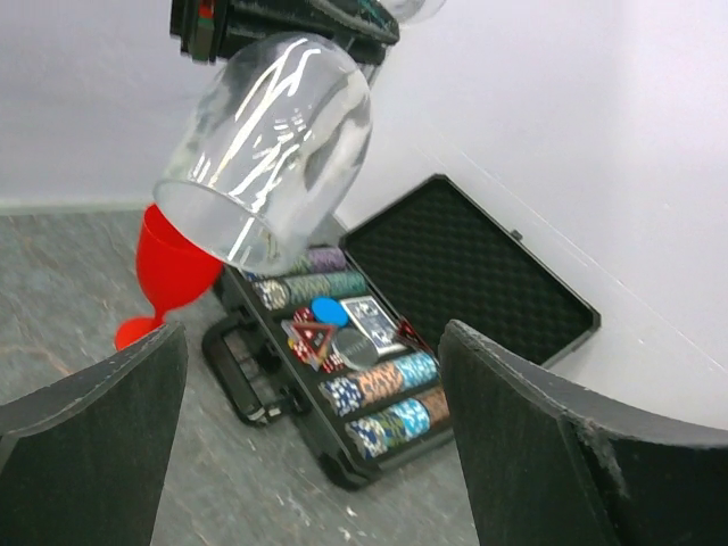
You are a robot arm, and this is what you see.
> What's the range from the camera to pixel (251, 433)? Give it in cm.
50.7 cm
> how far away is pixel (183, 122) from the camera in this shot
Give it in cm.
73.2 cm
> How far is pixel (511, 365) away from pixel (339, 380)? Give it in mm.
441 mm
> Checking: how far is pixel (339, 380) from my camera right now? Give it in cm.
53.5 cm
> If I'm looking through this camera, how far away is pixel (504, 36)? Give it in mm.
742 mm
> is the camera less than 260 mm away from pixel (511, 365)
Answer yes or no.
yes
